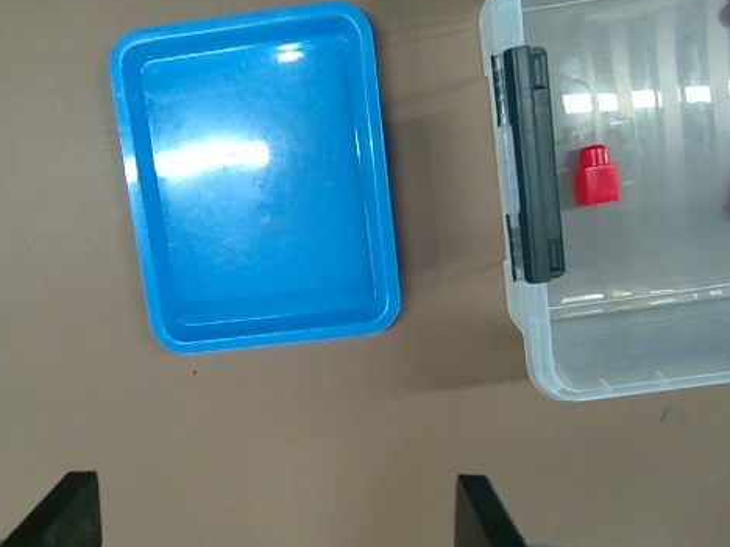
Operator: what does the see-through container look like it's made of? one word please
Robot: plastic
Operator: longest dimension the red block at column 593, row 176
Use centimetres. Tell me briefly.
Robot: I'd put the red block at column 593, row 176 at 5.8 centimetres.
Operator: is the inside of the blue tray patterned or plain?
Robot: it's plain blue, with some shiny glare from the light.
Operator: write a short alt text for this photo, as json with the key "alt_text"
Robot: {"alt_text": "a blue tray beside a clear container holding a small red piece, seen from above on a brown surface"}
